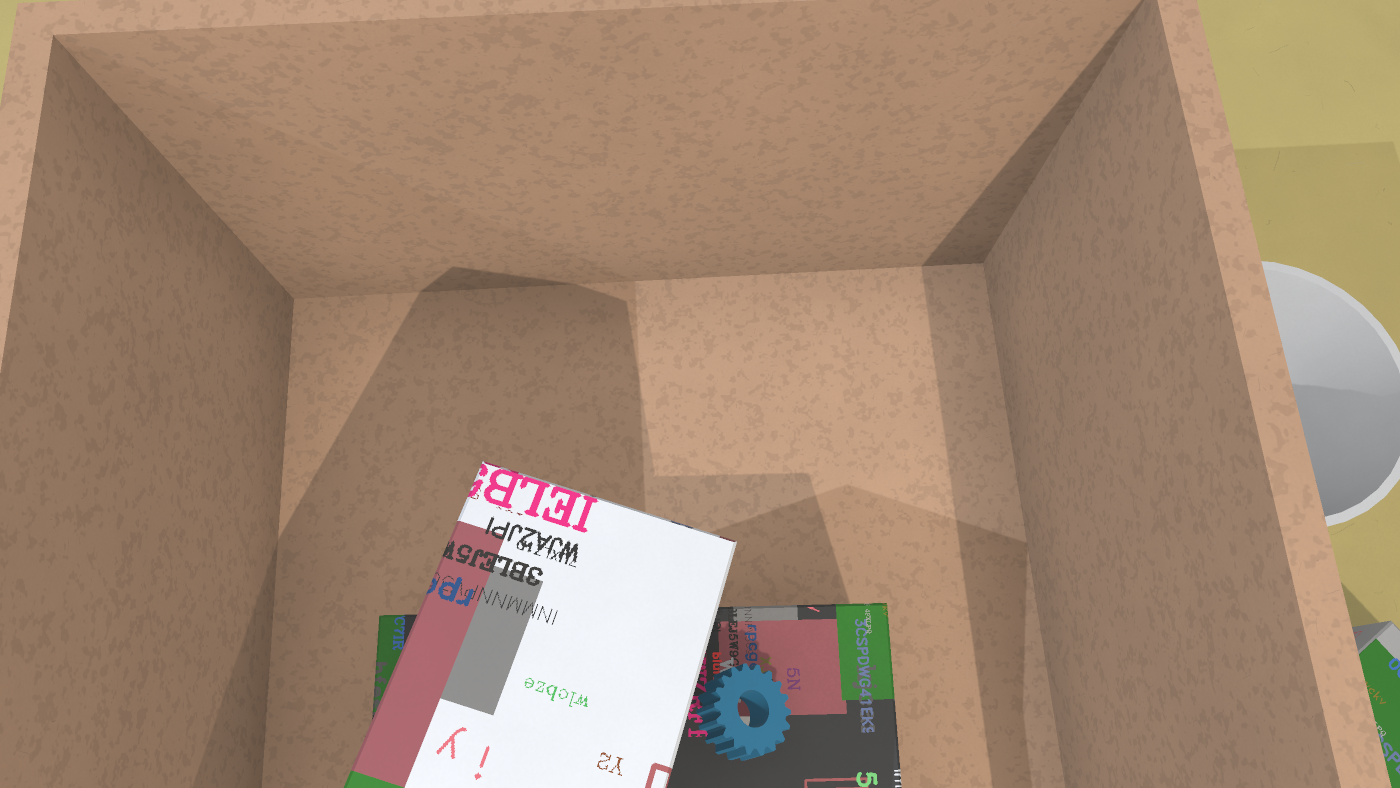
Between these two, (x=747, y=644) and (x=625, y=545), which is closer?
(x=625, y=545)

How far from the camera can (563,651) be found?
24.7cm

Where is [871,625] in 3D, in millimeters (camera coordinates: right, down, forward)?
(52, 71, 320)

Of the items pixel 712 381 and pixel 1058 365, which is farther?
pixel 712 381

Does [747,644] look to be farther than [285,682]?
No

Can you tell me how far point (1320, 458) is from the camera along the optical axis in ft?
1.190

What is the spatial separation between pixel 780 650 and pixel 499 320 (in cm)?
18.1

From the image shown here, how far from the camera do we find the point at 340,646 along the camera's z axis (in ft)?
1.245

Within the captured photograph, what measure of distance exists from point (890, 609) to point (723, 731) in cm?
11.5

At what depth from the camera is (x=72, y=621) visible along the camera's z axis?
258 mm

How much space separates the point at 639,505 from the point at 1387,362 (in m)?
0.257

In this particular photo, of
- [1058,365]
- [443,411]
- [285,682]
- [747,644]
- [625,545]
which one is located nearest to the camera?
[625,545]

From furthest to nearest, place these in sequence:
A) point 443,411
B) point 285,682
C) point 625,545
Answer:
point 443,411, point 285,682, point 625,545

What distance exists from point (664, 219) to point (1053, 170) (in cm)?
13.3

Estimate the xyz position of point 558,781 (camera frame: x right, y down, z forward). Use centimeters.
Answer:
(-3.2, 8.7, 23.4)

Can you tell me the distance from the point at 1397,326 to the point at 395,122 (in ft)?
1.290

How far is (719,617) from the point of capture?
32.0cm

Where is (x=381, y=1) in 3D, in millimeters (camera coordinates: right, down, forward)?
(-81, -100, 267)

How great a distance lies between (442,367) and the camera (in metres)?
0.413

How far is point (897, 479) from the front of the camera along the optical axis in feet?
1.313

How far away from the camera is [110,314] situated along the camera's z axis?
0.928ft

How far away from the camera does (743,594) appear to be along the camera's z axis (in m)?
0.386

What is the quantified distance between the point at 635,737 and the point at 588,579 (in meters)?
0.039
